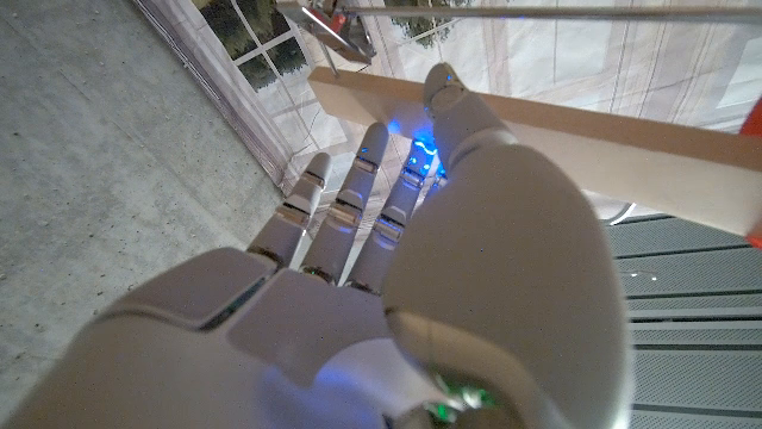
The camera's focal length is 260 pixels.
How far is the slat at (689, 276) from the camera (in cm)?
110.8
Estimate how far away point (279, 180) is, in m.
0.827
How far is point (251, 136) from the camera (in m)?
0.724
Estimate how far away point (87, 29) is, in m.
0.497
